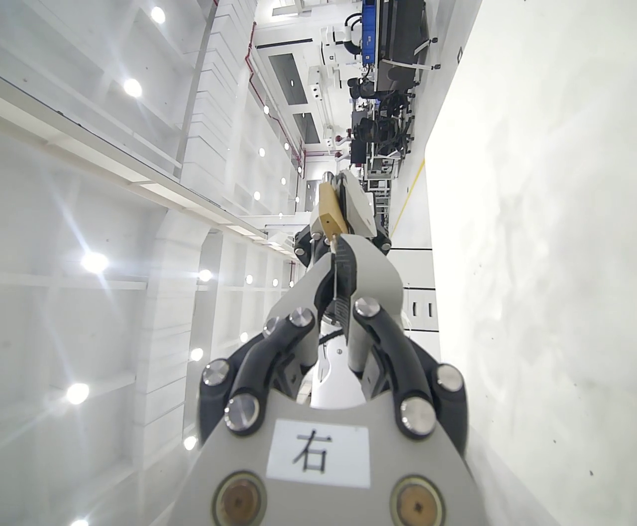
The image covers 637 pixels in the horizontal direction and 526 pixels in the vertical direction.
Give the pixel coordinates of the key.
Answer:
[334,241]

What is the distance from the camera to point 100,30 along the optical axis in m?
2.691

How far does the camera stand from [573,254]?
0.192m

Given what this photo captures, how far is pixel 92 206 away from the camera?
3.099m

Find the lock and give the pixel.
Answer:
(327, 210)

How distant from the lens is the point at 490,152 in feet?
1.052

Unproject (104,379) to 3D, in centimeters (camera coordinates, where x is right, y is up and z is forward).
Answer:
(-309.6, -183.7, 319.1)

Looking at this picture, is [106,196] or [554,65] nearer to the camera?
[554,65]

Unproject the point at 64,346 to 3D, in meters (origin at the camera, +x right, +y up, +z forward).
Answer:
(-3.027, -1.122, 2.570)

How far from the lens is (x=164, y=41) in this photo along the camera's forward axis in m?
3.809

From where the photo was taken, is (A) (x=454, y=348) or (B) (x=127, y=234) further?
(B) (x=127, y=234)

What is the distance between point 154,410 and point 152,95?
5.188 m

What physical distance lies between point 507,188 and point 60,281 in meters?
4.021

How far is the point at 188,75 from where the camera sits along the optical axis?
4289 millimetres

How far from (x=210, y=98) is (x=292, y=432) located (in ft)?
17.920

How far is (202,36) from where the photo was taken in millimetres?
4252

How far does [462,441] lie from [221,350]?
606.6 centimetres

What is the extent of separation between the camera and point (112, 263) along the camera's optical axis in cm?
326.0

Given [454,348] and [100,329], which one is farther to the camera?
[100,329]
